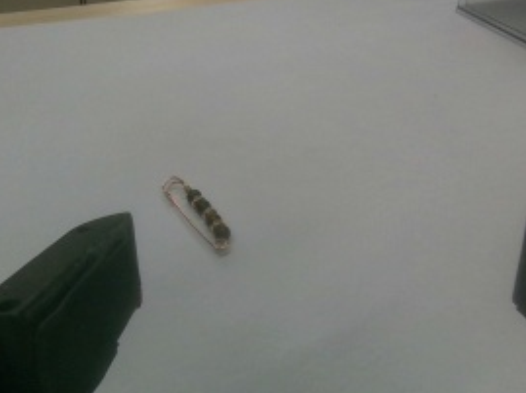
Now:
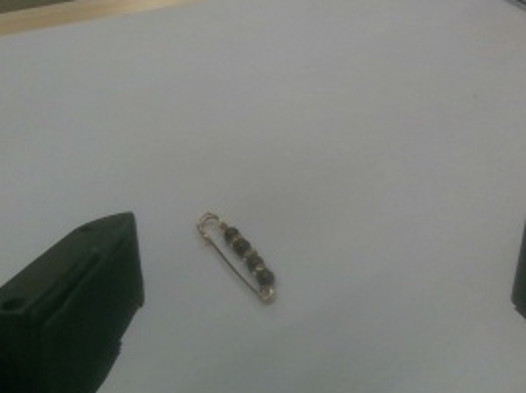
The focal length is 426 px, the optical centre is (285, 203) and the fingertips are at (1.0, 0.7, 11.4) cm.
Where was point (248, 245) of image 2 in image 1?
[207, 204]
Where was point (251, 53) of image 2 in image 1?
[234, 52]
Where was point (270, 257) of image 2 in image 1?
[229, 216]
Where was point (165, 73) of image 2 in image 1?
[151, 65]
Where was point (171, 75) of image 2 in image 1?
[156, 66]
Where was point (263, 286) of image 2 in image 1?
[218, 239]
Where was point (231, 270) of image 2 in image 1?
[190, 226]
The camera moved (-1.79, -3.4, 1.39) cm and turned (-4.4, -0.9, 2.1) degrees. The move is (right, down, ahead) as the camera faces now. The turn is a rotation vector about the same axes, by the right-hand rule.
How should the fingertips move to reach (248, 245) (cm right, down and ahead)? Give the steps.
Same point in image 1: (207, 204)
Lens distortion: small
With the camera's turn undone = (207, 204) rotated by (4.4, 0.9, -2.1) degrees = (213, 174)
Parallax in y = 174 - 245 = -71 px
Pixels from centre = 174 - 203 = -29 px
Depth = (focal length * move down - pixels from centre * move ahead) / parallax = (426 * (-3.4) - (-29) * 1.39) / (-71) = (-1448.4 - (-40.31)) / (-71) = -1408.09 / (-71) = 19.8 cm
Right of the camera = (x - centre x) * depth / focal length = (248 - 285) * 19.8 / 426 = -1.7 cm
Down from the camera = (y - centre y) * depth / focal length = (245 - 203) * 19.8 / 426 = 2.0 cm
From the fingertips = (right, down, depth) - fingertips = (-1.7, 2.0, 19.8) - (1.0, 0.7, 11.4) = (-2.7, 1.3, 8.4) cm
Between the fingers? no
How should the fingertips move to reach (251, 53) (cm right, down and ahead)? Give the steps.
Same point in image 1: (234, 52)
Lens distortion: small
With the camera's turn undone = (234, 52) rotated by (4.4, 0.9, -2.1) degrees = (233, 16)
Parallax in y = 16 - 53 = -37 px
Pixels from centre = 16 - 203 = -187 px
Depth = (focal length * move down - pixels from centre * move ahead) / parallax = (426 * (-3.4) - (-187) * 1.39) / (-37) = (-1448.4 - (-259.93)) / (-37) = -1188.47 / (-37) = 32.1 cm
Right of the camera = (x - centre x) * depth / focal length = (251 - 285) * 32.1 / 426 = -2.6 cm
Down from the camera = (y - centre y) * depth / focal length = (53 - 203) * 32.1 / 426 = -11.3 cm
From the fingertips = (right, down, depth) - fingertips = (-2.6, -11.3, 32.1) - (1.0, 0.7, 11.4) = (-3.6, -12.0, 20.7) cm
Between the fingers? no
